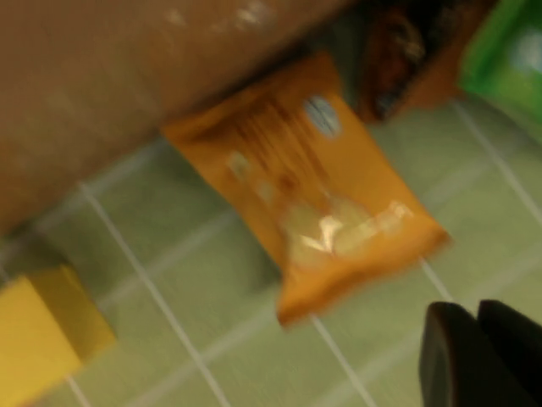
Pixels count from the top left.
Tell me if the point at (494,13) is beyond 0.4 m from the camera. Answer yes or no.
no
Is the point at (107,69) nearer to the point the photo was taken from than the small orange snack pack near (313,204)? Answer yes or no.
yes
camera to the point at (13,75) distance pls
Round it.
approx. 0.11 m
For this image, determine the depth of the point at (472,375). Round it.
approx. 0.08 m
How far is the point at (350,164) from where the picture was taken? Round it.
approx. 0.19 m
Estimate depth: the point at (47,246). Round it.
approx. 0.22 m
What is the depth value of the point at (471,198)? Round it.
approx. 0.21 m
